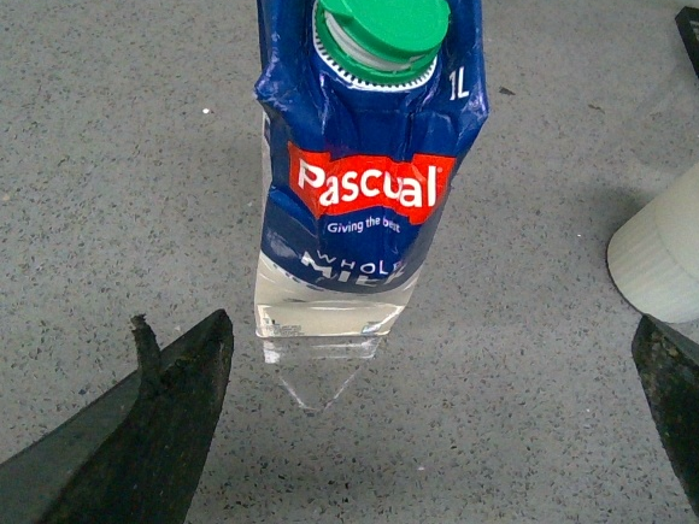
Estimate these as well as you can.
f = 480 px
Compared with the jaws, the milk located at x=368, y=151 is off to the left.
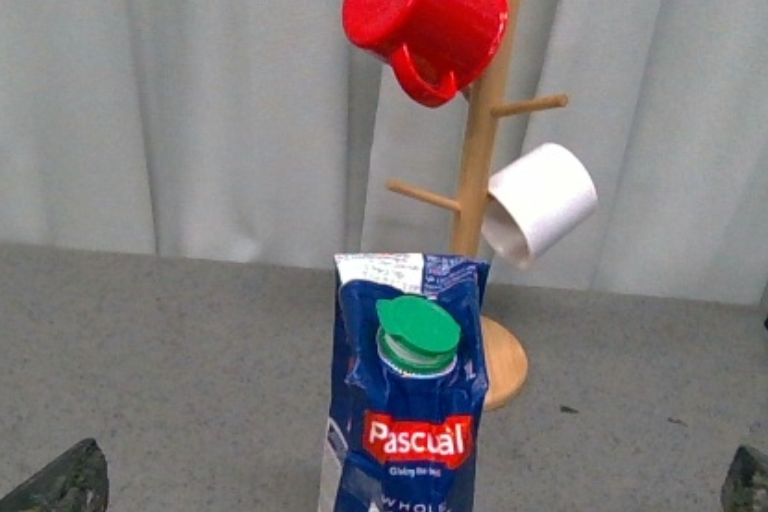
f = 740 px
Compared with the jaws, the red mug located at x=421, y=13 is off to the right.
